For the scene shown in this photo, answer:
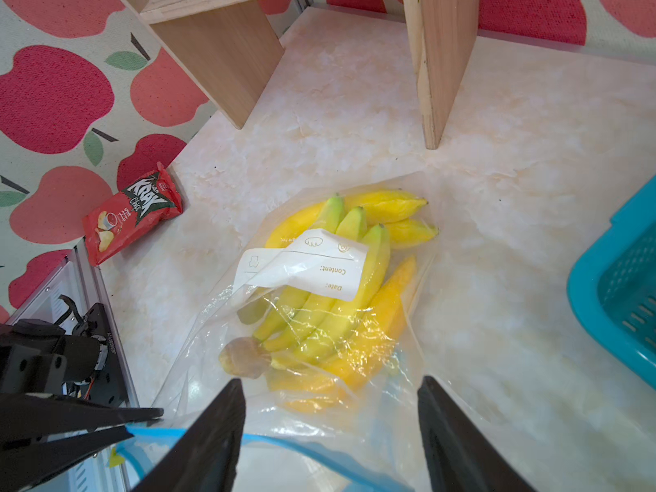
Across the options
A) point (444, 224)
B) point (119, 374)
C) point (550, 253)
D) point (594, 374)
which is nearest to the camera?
point (594, 374)

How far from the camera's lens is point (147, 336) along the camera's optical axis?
0.45m

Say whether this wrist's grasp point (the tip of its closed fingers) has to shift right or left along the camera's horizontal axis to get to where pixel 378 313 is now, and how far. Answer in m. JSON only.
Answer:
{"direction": "right", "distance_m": 0.044}

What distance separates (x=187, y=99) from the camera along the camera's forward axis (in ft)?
2.07

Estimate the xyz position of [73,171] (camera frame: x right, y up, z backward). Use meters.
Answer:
(-0.531, 0.146, -0.569)

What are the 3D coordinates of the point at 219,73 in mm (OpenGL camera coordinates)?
(-197, 291, -489)

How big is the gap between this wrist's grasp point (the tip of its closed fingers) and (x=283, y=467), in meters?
0.26

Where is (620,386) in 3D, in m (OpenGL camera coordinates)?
(0.231, -0.103, -0.220)

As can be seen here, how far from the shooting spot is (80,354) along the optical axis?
0.43 meters

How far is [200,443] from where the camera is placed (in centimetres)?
6.8

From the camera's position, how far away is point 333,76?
19.66 inches

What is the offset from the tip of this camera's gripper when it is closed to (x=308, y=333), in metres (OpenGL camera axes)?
(-0.018, -0.023, -0.145)

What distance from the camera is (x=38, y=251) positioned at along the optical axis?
23.89 inches

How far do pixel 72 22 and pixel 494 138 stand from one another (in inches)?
27.34

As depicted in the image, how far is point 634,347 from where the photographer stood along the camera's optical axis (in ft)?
0.48

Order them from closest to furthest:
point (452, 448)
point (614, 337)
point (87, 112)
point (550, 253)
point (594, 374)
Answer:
point (452, 448), point (614, 337), point (594, 374), point (550, 253), point (87, 112)

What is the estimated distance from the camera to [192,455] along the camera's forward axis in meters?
0.07

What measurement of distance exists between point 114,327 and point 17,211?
1.052 ft

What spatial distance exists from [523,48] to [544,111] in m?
0.11

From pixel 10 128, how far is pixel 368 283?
0.68 m

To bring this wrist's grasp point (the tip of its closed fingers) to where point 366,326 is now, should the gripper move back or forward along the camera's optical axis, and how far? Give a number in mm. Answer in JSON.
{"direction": "forward", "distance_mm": 147}

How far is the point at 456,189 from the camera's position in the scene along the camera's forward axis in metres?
0.33

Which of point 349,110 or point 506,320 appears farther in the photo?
point 349,110

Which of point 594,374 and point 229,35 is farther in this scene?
point 229,35

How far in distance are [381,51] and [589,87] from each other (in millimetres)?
301

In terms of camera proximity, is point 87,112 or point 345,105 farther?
point 87,112

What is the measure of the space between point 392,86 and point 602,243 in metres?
0.36
